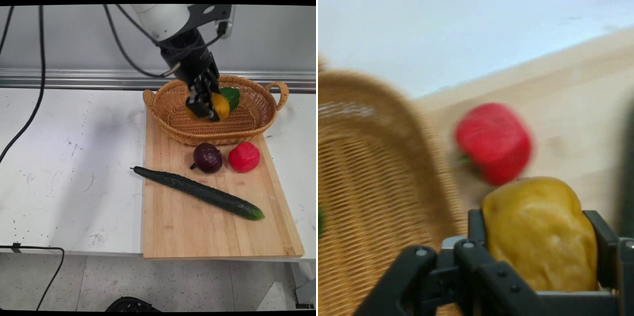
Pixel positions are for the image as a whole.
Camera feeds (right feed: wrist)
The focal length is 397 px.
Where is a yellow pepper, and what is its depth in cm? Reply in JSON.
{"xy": [540, 232], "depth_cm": 14.9}
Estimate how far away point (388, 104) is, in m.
0.386
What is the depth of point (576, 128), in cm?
41.4
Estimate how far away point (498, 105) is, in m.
0.387
